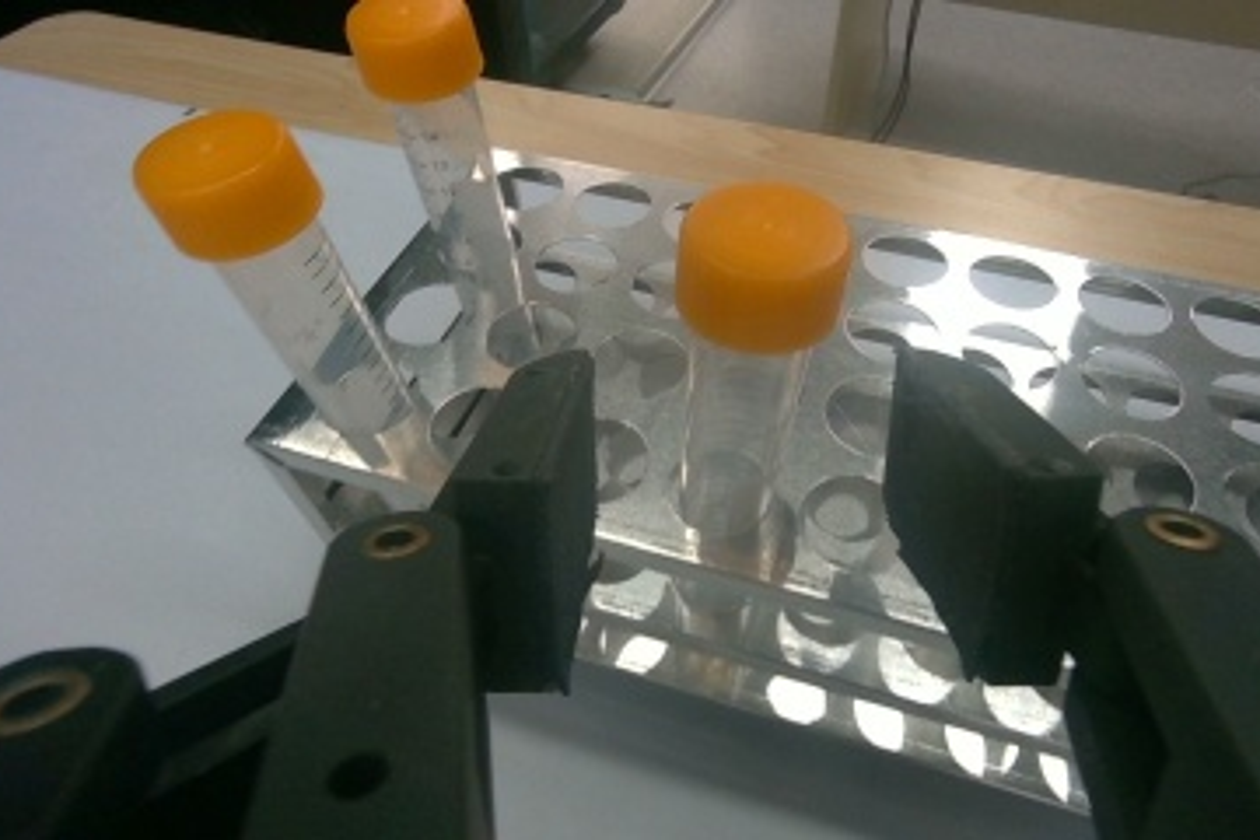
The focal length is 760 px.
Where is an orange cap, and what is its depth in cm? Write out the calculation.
Pixel: (222, 176)
Edge pixels: (158, 219), (296, 151)
Apparent span = √((296 - 158)² + (219 - 151)²) = 154 px
Actual span ≈ 2.0 cm
Distance from the camera = focal length · actual span / apparent span = 760 · 2.0 / 154 = 9.9 cm
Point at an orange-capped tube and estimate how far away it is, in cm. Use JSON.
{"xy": [764, 236], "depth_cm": 8.8}
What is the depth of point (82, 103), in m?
0.355
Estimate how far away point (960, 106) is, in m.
1.706
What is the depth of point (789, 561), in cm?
12.4
